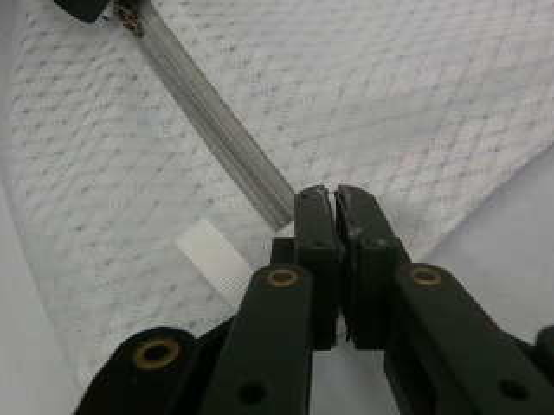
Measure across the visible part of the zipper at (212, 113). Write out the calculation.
Actual size ≈ 1.3 cm
Opposite edges: (194, 127), (225, 104)
Size in pixels = √((225 − 194)² + (127 − 104)²) = 39 px
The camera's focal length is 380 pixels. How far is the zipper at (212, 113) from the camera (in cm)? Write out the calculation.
Depth = focal length × actual size / size in pixels = 380 × 1.3 / 39 = 12.7 cm
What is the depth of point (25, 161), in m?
0.139
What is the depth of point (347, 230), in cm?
8.0
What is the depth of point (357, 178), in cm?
10.7
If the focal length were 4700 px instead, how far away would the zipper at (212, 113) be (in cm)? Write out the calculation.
Depth = focal length × actual size / size in pixels = 4700 × 1.3 / 39 = 156.7 cm
